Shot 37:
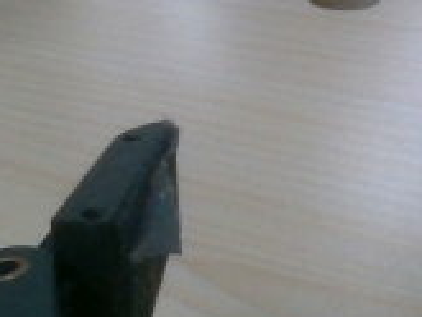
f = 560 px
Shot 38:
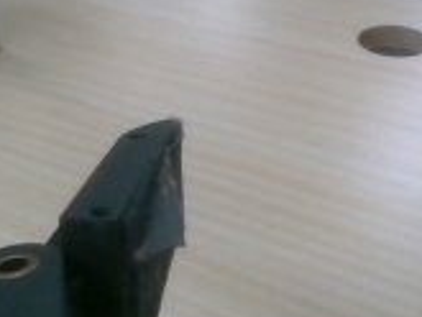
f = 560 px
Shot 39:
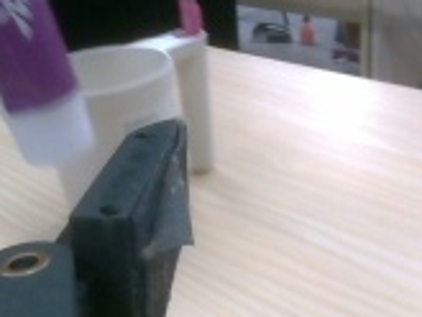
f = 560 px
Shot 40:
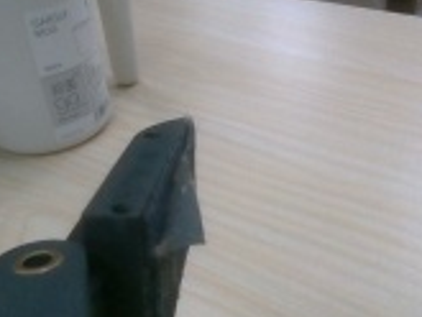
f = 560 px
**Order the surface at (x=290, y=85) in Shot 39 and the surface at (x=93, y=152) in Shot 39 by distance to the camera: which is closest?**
the surface at (x=93, y=152) in Shot 39

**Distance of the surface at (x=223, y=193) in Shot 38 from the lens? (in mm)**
257 mm

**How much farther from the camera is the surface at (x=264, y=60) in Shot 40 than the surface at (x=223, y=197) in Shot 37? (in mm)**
193 mm

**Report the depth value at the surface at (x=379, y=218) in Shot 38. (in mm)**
234 mm

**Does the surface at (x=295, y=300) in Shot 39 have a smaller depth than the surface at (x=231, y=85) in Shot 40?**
yes

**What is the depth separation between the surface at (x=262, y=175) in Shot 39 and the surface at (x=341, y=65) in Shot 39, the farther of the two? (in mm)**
1890 mm

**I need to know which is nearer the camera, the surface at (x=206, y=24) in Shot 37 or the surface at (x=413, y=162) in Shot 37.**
the surface at (x=413, y=162) in Shot 37

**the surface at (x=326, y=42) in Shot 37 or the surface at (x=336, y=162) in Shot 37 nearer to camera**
the surface at (x=336, y=162) in Shot 37

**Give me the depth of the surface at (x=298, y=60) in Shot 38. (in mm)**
354 mm

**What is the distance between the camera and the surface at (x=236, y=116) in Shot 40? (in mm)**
337 mm

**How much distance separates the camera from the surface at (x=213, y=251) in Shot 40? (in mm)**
241 mm

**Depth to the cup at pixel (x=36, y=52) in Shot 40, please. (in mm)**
285 mm

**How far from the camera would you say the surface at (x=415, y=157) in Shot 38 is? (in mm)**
264 mm

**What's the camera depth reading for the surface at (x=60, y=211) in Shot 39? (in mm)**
371 mm

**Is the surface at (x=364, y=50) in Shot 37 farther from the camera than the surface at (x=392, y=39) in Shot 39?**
no

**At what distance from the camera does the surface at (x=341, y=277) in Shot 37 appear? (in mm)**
172 mm

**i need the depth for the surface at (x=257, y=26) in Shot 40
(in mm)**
462 mm

